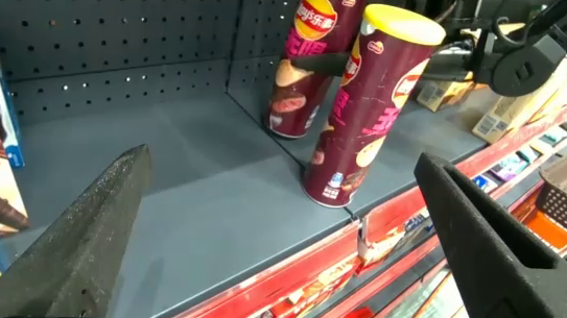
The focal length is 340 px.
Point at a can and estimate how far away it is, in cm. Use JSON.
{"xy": [400, 35], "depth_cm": 26.7}
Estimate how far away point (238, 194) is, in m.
0.389
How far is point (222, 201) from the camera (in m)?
0.375
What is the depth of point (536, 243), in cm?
8.0
